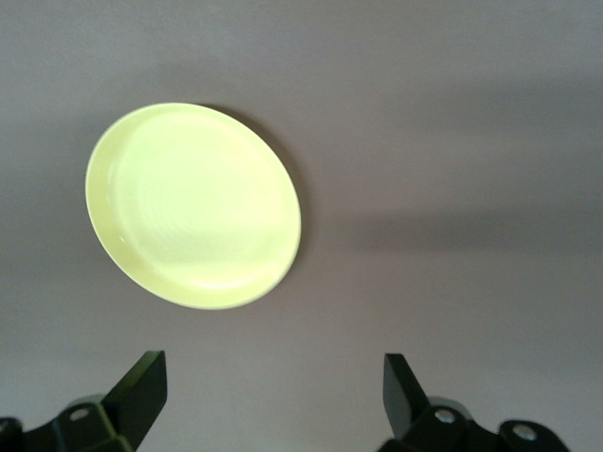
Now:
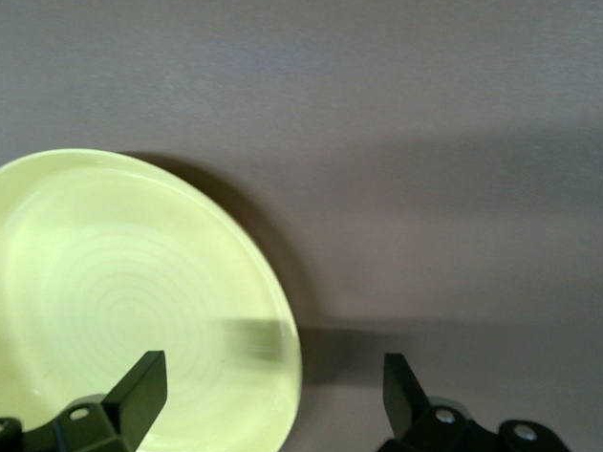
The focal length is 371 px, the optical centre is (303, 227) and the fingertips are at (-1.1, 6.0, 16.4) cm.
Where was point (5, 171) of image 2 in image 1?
[119, 122]
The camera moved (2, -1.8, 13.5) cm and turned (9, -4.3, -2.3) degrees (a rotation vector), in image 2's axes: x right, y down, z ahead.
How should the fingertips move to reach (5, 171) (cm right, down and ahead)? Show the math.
Same point in image 1: (119, 122)
Lens distortion: small
With the camera's turn undone = (119, 122) rotated by (-9, 4.3, 2.3) degrees = (161, 179)
Disparity in x = 161 − 5 = 156 px
Pixels from centre = 161 − 303 = -142 px
Depth = (focal length × move right − pixels from centre × move ahead) ÷ disparity = (371 × 2 − (-142) × 13.5) ÷ 156 = (742 − (-1917)) ÷ 156 = 2659 ÷ 156 = 17.0 cm
Right of the camera ≈ -13.8 cm
Down from the camera ≈ -2.6 cm
From the fingertips = (right, down, depth) − fingertips = (-13.8, -2.6, 17.0) − (-1.1, 6.0, 16.4) = (-12.7, -8.6, 0.6) cm
If I closed now, would that point be between the fingertips? no
